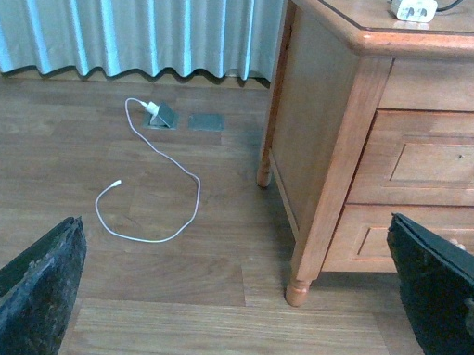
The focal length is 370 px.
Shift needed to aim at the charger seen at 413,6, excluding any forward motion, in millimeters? 237 millimeters right, 11 millimeters up.
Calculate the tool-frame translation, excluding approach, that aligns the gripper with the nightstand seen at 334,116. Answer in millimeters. 172 millimeters right, 122 millimeters down.
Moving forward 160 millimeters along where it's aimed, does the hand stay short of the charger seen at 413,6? Yes.
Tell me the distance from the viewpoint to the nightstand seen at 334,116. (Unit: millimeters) Approximately 476 millimeters.
